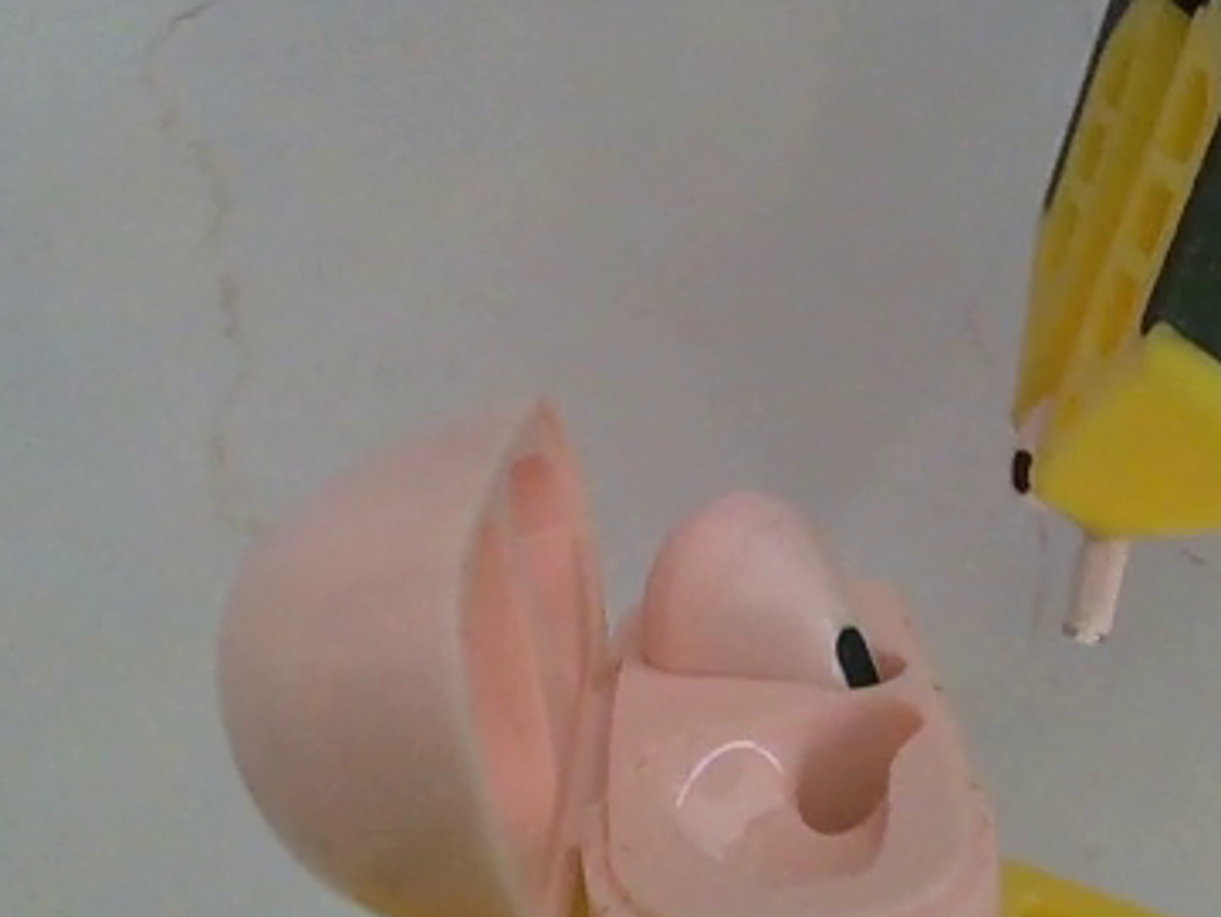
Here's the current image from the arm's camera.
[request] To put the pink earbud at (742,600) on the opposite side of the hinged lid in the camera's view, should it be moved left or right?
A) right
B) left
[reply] B) left
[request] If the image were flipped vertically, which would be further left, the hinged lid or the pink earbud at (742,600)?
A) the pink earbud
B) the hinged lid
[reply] B) the hinged lid
